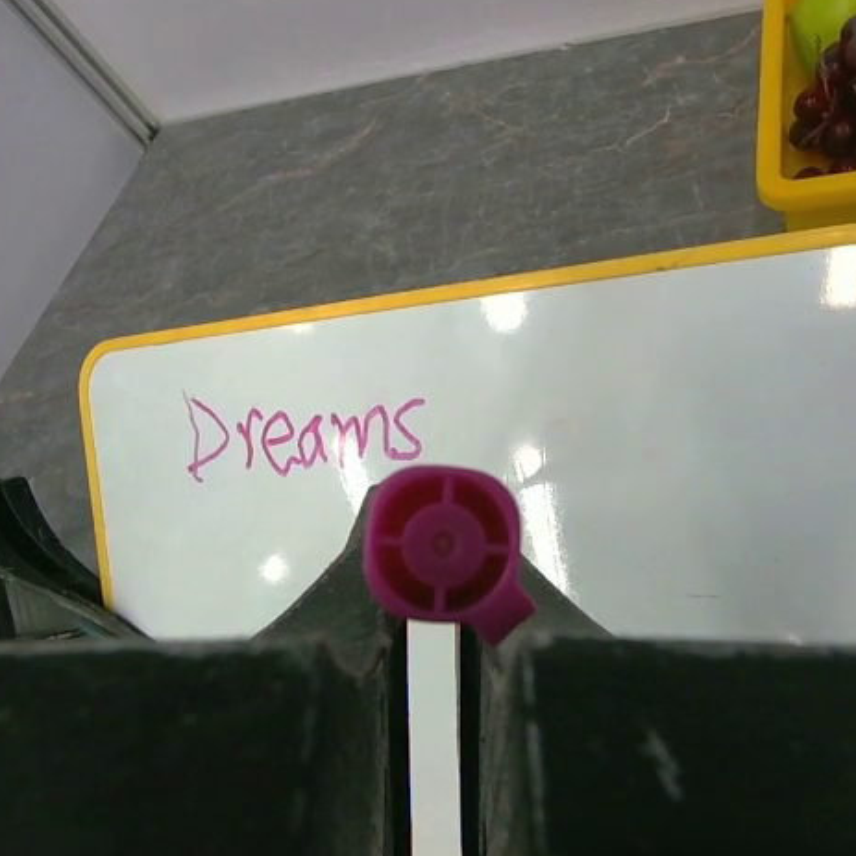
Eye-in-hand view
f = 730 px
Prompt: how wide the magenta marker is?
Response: ~1.5 centimetres

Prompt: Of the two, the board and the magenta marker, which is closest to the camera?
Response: the magenta marker

